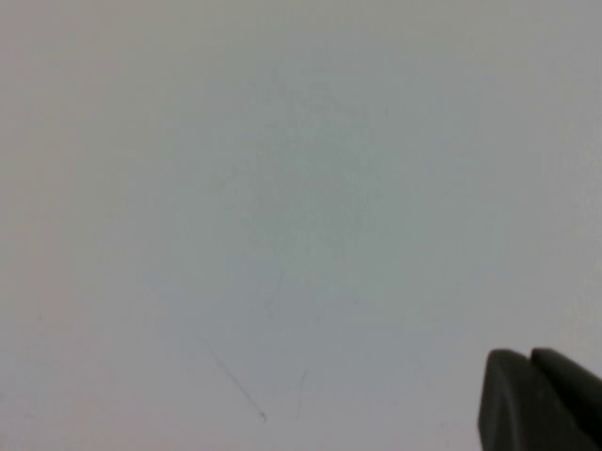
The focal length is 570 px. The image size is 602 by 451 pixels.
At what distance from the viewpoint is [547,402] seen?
0.090 m

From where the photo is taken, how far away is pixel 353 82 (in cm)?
33.9

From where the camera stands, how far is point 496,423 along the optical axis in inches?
4.12

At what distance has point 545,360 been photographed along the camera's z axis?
0.106 metres

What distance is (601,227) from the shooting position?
0.335m

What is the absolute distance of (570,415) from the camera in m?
0.087

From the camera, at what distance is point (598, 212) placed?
334mm

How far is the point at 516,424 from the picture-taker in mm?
87

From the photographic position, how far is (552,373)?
99mm
